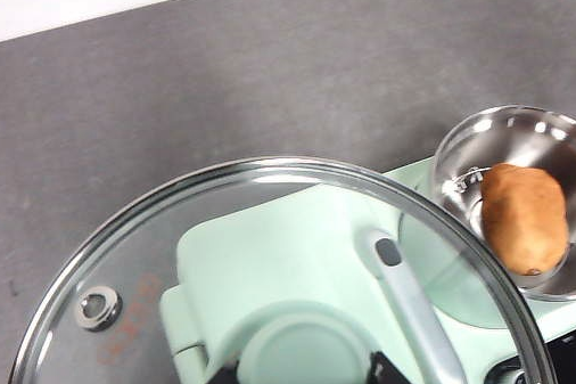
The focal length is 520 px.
Input: Looking at this picture, how long is the potato (mm)? Roughly is fine. Number only.
Output: 82
Input: Please identify which of the potato and the lid at (276, 266) is nearest the camera.
Output: lid
